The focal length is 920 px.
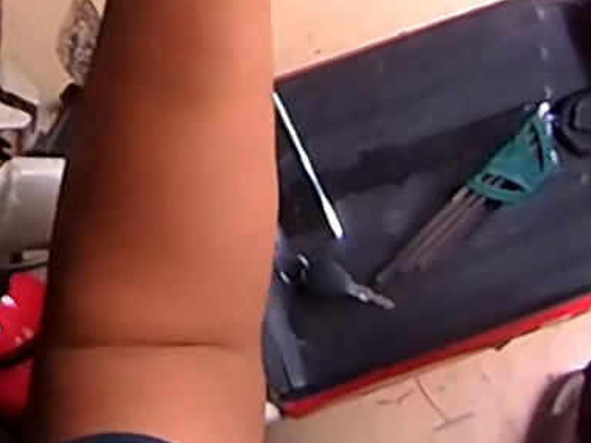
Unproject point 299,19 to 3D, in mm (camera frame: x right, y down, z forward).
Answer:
(4, -229, 1039)

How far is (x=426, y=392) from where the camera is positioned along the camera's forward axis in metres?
0.962

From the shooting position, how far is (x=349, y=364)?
66.6 centimetres

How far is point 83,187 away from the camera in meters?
0.357

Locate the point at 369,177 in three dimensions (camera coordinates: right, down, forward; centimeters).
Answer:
(5.6, -3.3, 69.3)

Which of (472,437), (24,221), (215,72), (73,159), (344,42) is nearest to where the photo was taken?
(215,72)

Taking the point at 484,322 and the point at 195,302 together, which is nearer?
the point at 195,302

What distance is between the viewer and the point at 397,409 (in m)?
0.960

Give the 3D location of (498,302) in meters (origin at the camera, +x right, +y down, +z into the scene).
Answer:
(0.151, 0.060, 0.684)

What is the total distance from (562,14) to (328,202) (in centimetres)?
23.6

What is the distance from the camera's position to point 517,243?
690 millimetres

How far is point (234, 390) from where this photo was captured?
1.225 ft

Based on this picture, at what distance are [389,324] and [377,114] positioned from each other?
0.525ft

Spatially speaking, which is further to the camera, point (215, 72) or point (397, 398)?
point (397, 398)

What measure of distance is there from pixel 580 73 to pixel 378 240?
0.205 metres

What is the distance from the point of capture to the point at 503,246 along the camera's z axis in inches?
27.15

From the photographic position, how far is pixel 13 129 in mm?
315

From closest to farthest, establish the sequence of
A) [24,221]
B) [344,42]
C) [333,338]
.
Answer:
[24,221]
[333,338]
[344,42]

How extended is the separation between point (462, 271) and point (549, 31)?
7.92 inches

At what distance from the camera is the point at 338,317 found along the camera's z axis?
67.2 centimetres

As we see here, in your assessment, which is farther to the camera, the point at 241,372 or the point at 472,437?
the point at 472,437

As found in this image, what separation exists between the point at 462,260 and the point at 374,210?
2.98 inches

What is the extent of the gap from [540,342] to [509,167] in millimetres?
356
